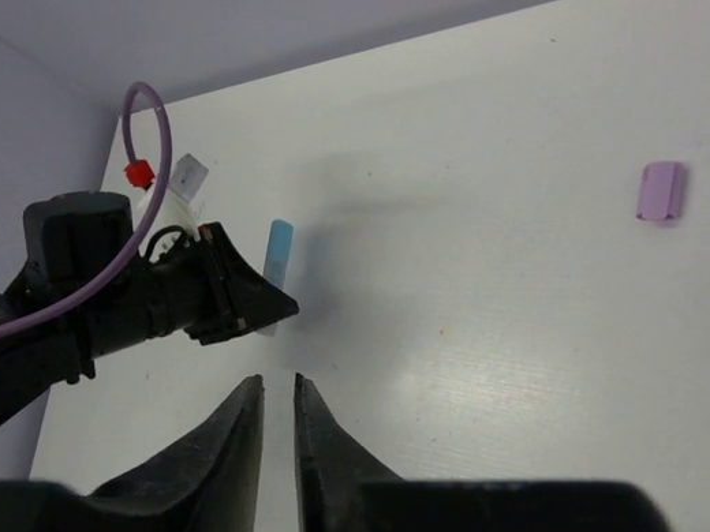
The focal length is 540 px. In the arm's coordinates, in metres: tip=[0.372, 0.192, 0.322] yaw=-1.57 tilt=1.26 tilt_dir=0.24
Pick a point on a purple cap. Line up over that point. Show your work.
Purple cap: pixel (660, 202)
Going straight down, the gripper lands at: (553, 452)
Offset right in the image ≈ 0.095 m
Offset up in the image ≈ 0.160 m
Image right, in the arm's axes = (cos(yaw), sin(yaw)) = (cos(-1.57), sin(-1.57)) = (0.001, -1.000)
Image up, in the arm's axes = (-sin(yaw), cos(yaw)) = (1.000, 0.001)
Move = offset right · image right + offset up · image up = 0.095 · (0.001, -1.000) + 0.160 · (1.000, 0.001) = (0.160, -0.095) m
Target = tip + move = (0.372, 0.192) + (0.160, -0.095) = (0.532, 0.097) m
Distance to move = √(0.160² + (-0.095)²) = 0.186 m
Lined up already (within 0.02 m)? 0.186 ≥ 0.02, so no
